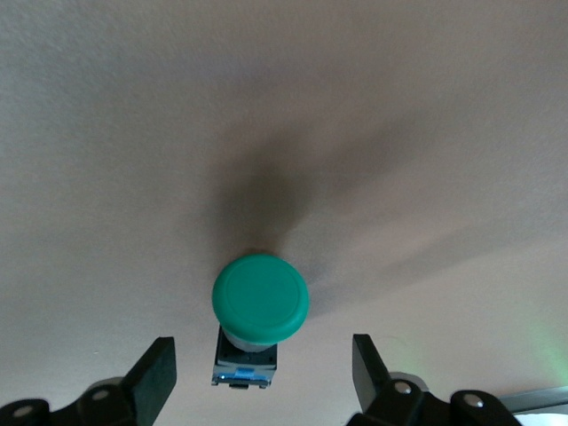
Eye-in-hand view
- Say how far the tool tip is from the green button. Answer in inches. Leave out the unit.
= 1.8
